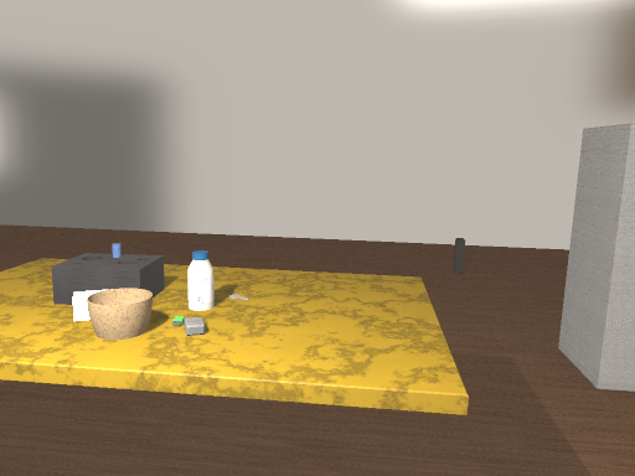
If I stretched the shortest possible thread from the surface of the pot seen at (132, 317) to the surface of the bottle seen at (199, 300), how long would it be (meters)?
0.098 meters
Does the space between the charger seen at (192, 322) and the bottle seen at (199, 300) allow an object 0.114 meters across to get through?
no
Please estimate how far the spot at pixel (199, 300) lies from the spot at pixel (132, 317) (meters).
0.169 meters
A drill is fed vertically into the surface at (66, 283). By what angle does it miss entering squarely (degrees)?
90 degrees
